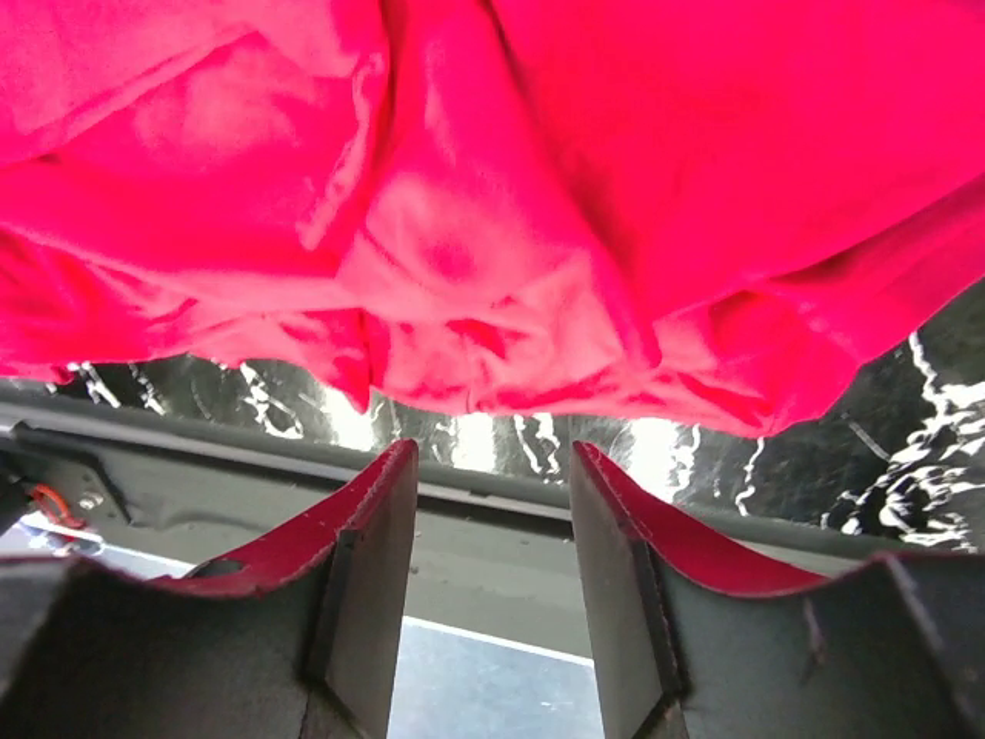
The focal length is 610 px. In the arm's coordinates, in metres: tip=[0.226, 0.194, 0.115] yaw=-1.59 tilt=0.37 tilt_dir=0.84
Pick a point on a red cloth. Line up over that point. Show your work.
Red cloth: at (668, 208)
Spot straight below the gripper: (545, 327)
Offset right in the image ≈ 0.033 m
Offset up in the image ≈ 0.037 m
Image right, in the arm's axes = (cos(yaw), sin(yaw)) = (cos(-1.59), sin(-1.59)) = (-0.019, -1.000)
Image up, in the arm's axes = (-sin(yaw), cos(yaw)) = (1.000, -0.019)
Move = offset right · image right + offset up · image up = 0.033 · (-0.019, -1.000) + 0.037 · (1.000, -0.019) = (0.036, -0.034) m
Goal = tip + move = (0.226, 0.194) + (0.036, -0.034) = (0.262, 0.160) m
Distance to move = √(0.036² + (-0.034)²) = 0.050 m
Lined up before moving (within 0.02 m)? 0.050 ≥ 0.02, so no
